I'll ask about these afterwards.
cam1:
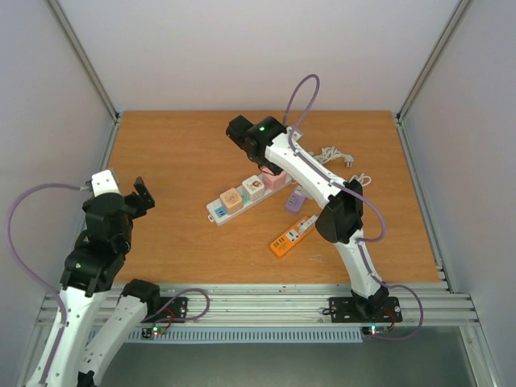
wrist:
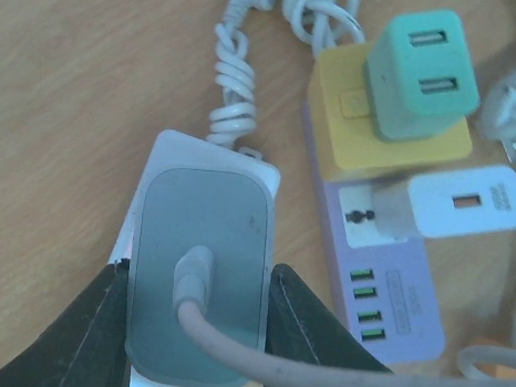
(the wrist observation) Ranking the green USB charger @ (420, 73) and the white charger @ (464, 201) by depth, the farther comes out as the white charger.
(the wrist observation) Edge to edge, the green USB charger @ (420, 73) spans 4.0 cm.
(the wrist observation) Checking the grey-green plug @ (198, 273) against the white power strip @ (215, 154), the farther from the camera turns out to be the white power strip.
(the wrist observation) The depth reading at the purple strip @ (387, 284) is 23.5 cm.
